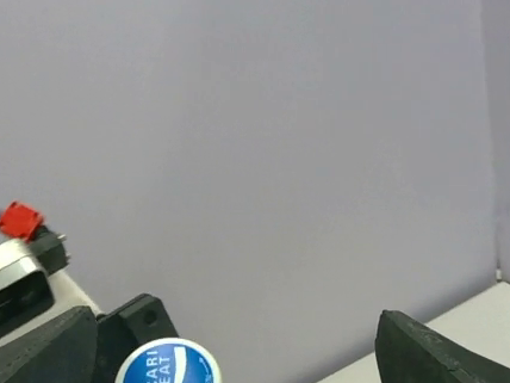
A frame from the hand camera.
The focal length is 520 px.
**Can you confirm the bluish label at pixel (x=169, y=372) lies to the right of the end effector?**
No

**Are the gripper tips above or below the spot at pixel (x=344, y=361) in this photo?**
Above

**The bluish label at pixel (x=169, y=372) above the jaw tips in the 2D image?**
No

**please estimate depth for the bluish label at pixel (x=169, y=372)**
0.145 meters

